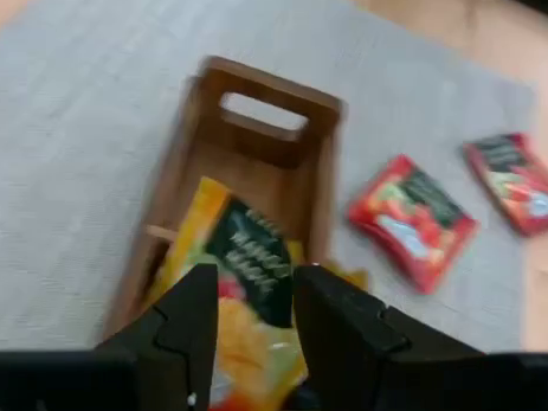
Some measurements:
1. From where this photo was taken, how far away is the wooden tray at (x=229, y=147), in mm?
Approximately 212 mm.
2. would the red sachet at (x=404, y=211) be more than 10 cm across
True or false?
False.
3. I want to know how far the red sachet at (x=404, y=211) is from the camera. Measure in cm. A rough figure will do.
Approximately 24 cm.
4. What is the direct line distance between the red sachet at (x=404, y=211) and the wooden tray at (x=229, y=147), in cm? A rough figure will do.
Approximately 12 cm.
